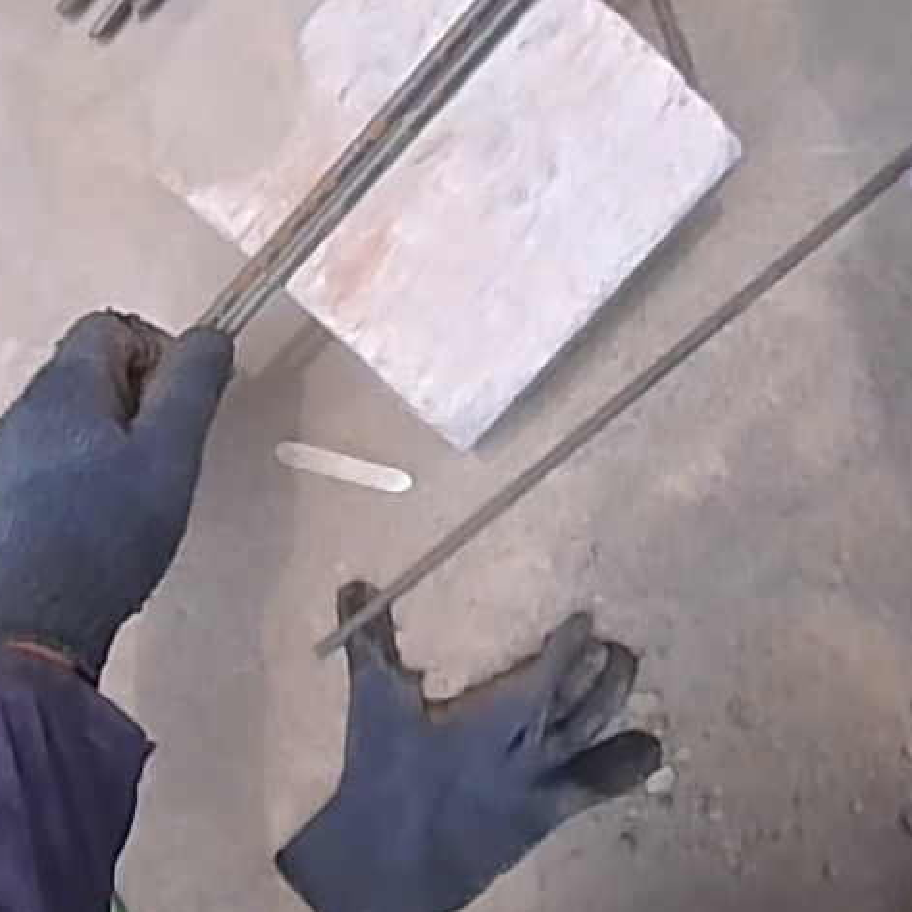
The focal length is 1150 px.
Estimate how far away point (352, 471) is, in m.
0.541
